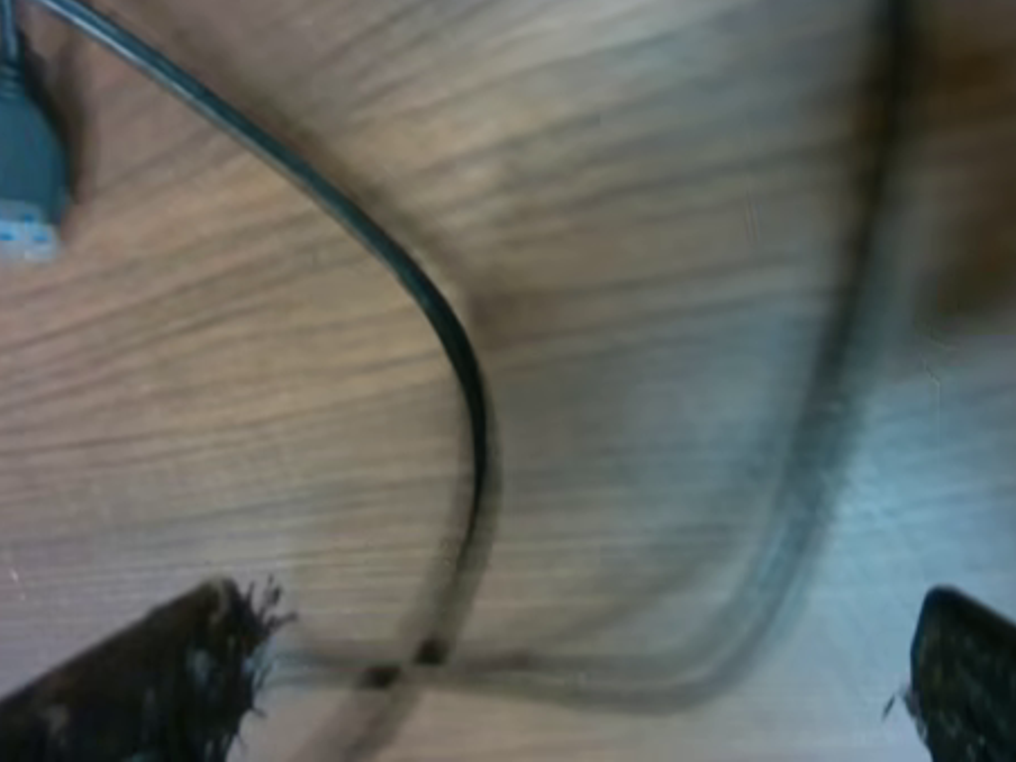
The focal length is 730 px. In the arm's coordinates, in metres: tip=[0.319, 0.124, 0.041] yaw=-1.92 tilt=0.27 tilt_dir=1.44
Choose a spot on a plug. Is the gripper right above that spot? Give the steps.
Plug: at (12, 151)
Going straight down, the gripper lands at: (660, 426)
Offset right in the picture ≈ -0.134 m
Offset up in the picture ≈ 0.043 m
Picture right, in the arm's axes = (cos(yaw), sin(yaw)) = (cos(-1.92), sin(-1.92)) = (-0.342, -0.940)
Picture up, in the arm's axes = (-sin(yaw), cos(yaw)) = (0.940, -0.342)
Move = offset right * picture right + offset up * picture up = -0.134 * (-0.342, -0.940) + 0.043 * (0.940, -0.342) = (0.086, 0.111) m
Goal = tip + move = (0.319, 0.124) + (0.086, 0.111) = (0.405, 0.235) m
Length of the move = sqrt(0.086^2 + 0.111^2) = 0.140 m
Lined up (within 0.02 m)? 0.140 >= 0.02, so no
